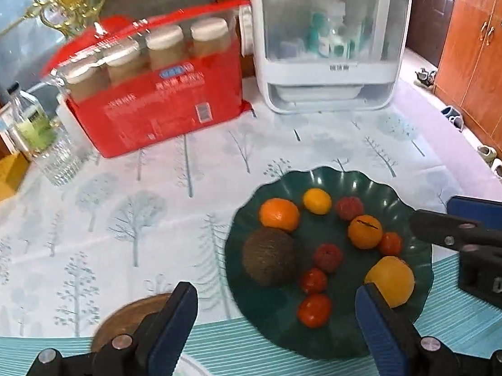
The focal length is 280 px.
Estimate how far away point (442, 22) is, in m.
1.755
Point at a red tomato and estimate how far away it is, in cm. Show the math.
Location: (316, 308)
Endpoints: (306, 326), (323, 293)
Size in the image = sqrt((323 - 306)^2 + (326 - 293)^2) = 37 px
Actual size: about 3.6 cm
Distance = focal length * actual size / size in the image = 280 * 3.6 / 37 = 27.2 cm
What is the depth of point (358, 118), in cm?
47.1
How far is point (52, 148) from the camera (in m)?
0.411
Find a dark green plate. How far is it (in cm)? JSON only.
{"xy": [270, 308], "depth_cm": 27.8}
